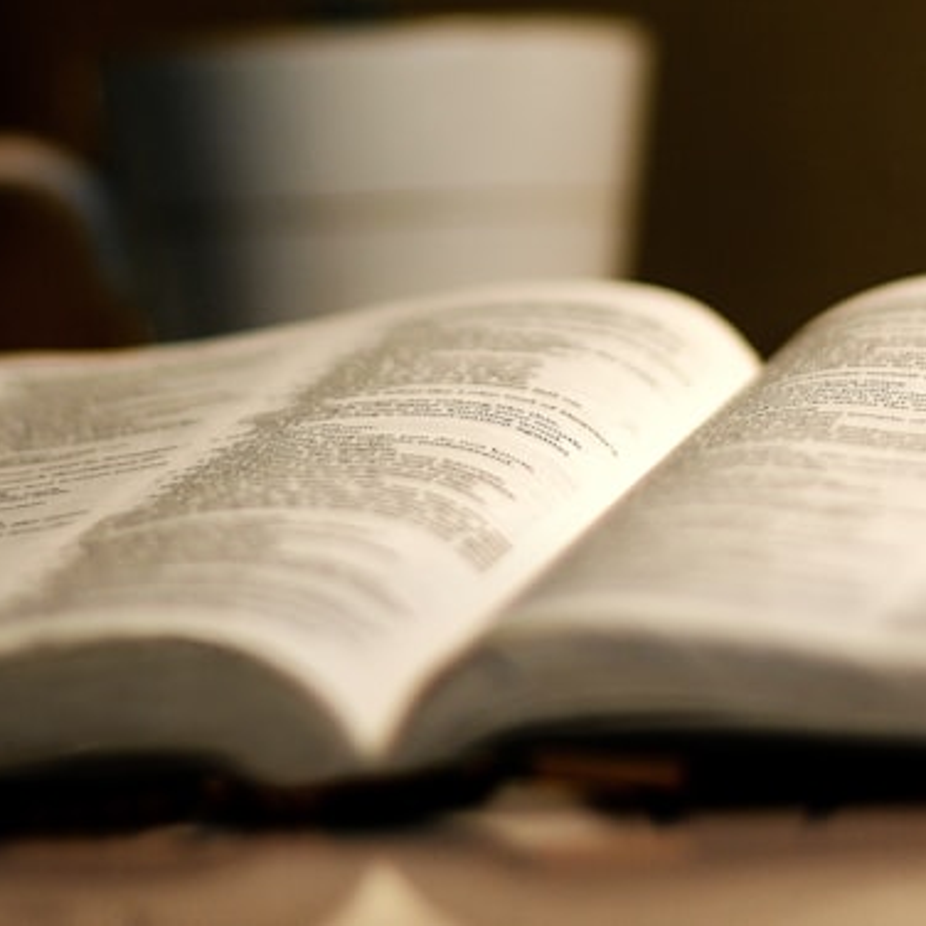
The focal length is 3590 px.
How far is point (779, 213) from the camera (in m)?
0.62
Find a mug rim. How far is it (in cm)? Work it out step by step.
Position in the image: (378, 33)
Opposite edges: (102, 57), (644, 23)
Size in the image = √((644 − 102)² + (57 − 23)²) = 543 px
Actual size ≈ 8.4 cm
Distance from the camera = focal length × actual size / size in the image = 3590 × 8.4 / 543 = 55.5 cm
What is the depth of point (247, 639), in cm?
36.0
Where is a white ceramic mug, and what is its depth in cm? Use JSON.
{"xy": [321, 168], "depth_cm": 54.1}
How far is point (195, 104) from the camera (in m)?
0.54
